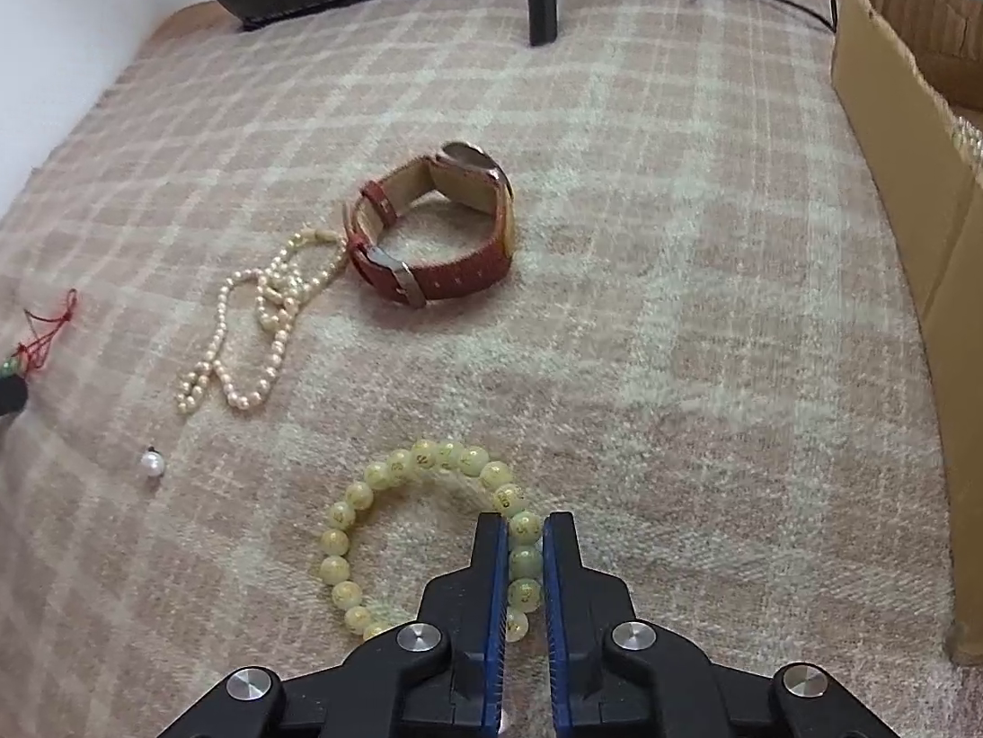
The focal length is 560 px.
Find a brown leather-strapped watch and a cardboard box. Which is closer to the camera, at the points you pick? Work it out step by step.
Brown leather-strapped watch: at (463, 172), depth ≈ 17.8 cm
Cardboard box: at (902, 83), depth ≈ 11.9 cm
Comparison: 11.9 < 17.8
Answer: cardboard box
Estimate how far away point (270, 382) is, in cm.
16.8
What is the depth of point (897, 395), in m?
0.13
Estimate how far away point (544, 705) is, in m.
0.11
